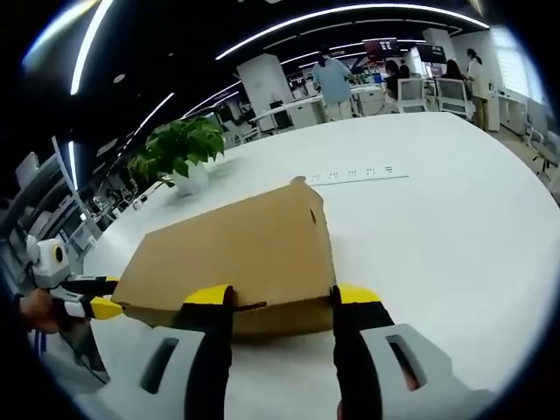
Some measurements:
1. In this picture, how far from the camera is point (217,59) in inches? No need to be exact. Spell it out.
one hundred twenty-four inches
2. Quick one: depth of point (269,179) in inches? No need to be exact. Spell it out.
twenty inches
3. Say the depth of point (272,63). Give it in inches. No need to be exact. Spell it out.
one hundred seventy-one inches
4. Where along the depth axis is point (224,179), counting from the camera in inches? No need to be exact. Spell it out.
twenty-five inches
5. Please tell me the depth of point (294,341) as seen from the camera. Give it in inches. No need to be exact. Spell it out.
six inches
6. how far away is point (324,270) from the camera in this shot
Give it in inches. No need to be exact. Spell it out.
four inches
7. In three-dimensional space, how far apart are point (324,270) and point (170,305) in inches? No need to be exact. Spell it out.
five inches
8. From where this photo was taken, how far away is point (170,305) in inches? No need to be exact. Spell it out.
five inches
